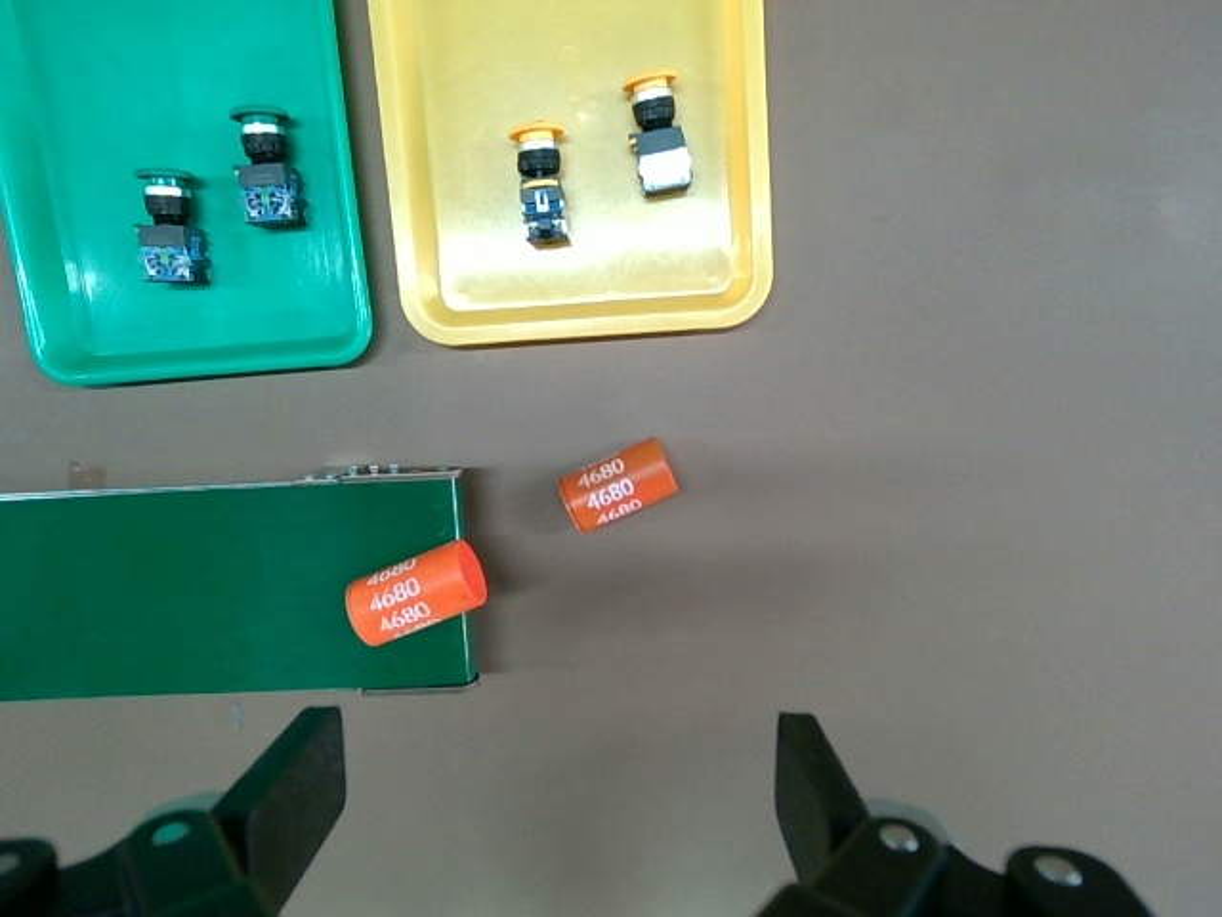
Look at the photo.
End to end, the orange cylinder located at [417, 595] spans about 9.5 cm.
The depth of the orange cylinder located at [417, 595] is 48.8 cm.
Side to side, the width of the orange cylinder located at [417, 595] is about 4.5 cm.
